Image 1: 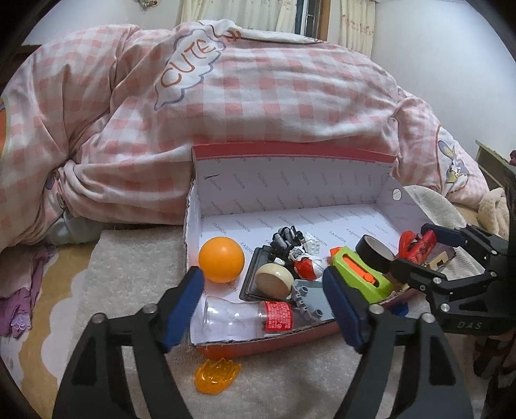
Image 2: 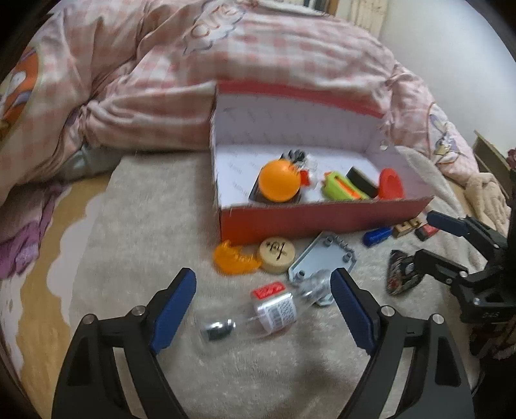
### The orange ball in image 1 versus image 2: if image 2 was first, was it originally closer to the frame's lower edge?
no

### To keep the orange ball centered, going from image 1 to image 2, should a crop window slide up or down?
up

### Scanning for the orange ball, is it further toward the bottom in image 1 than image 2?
yes

